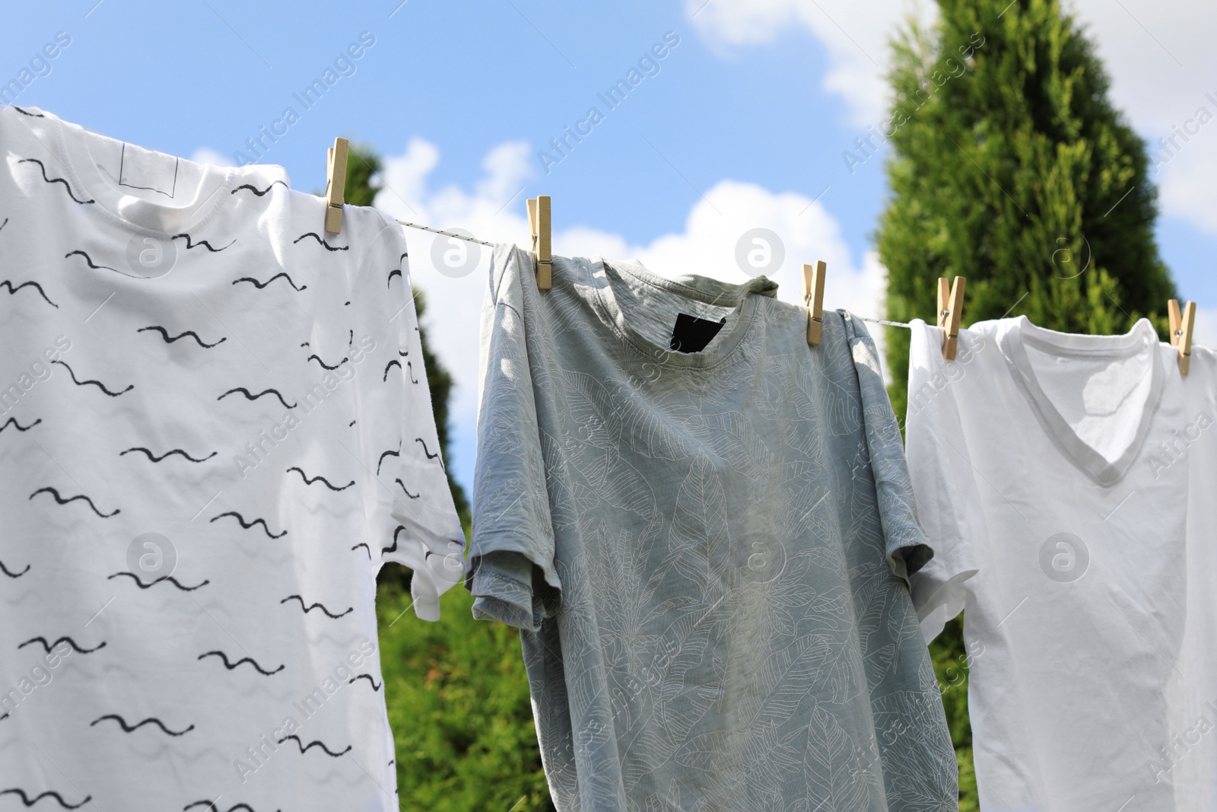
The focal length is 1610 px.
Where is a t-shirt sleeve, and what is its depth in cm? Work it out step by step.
Pixel: (401, 424)
Endpoints: (371, 219), (430, 617)
Apparent size = sqrt((430 - 371)^2 + (617 - 219)^2) = 402 px
Real size: about 25.2 cm
Depth = focal length * real size / apparent size = 1610 * 25.2 / 402 = 100.9 cm
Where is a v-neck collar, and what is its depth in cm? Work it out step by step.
Pixel: (1083, 349)
Endpoints: (1019, 316), (1141, 450)
Apparent size = sqrt((1141 - 1019)^2 + (450 - 316)^2) = 181 px
Real size: about 14.2 cm
Depth = focal length * real size / apparent size = 1610 * 14.2 / 181 = 126.3 cm
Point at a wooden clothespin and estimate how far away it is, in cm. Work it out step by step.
Pixel: (335, 184)
Endpoints: (332, 233), (338, 138)
Apparent size = sqrt((338 - 332)^2 + (233 - 138)^2) = 95 px
Real size: about 6.0 cm
Depth = focal length * real size / apparent size = 1610 * 6.0 / 95 = 101.7 cm
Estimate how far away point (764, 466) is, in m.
1.105
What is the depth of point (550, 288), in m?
1.081
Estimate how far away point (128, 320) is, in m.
0.938
